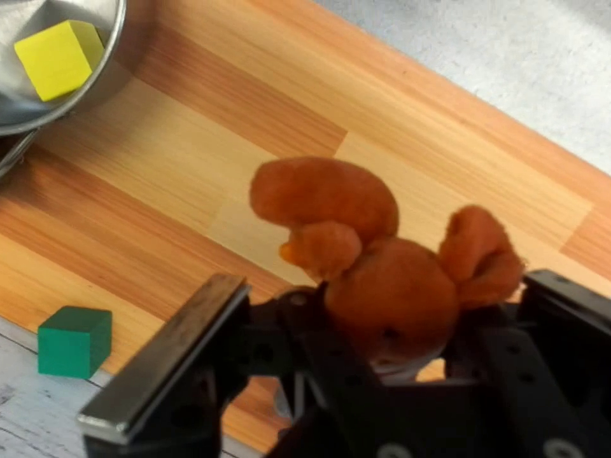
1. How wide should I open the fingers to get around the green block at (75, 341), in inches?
1.7 inches.
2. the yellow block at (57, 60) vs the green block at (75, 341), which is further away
The green block.
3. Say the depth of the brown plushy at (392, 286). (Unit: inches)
4.9 inches.
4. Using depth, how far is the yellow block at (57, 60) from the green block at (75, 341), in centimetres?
15.2 centimetres.
